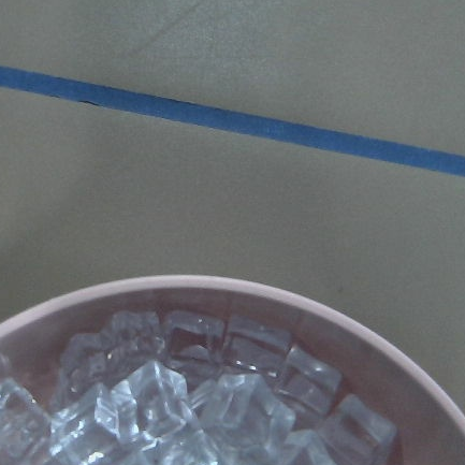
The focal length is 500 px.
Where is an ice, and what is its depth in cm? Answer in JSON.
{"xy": [358, 436], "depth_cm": 18.1}
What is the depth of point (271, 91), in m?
0.244
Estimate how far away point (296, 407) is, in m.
0.181
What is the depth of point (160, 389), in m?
0.181
